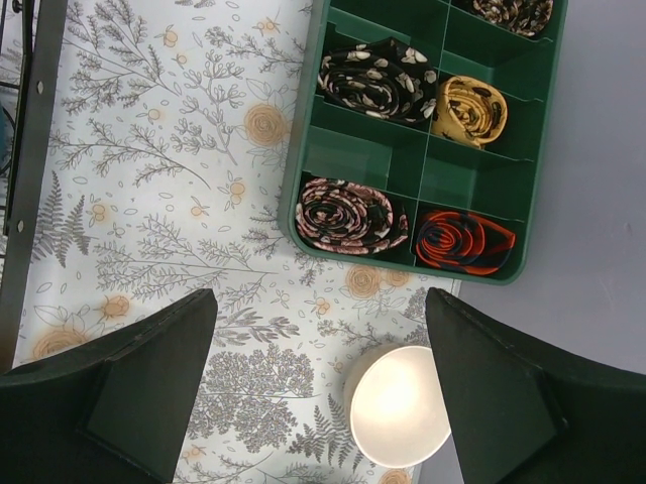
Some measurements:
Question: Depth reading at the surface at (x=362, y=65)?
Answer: 345 millimeters

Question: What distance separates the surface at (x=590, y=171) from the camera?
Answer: 363 millimeters

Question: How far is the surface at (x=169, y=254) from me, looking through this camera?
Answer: 350 millimeters

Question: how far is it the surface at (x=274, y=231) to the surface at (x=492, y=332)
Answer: 298 millimeters

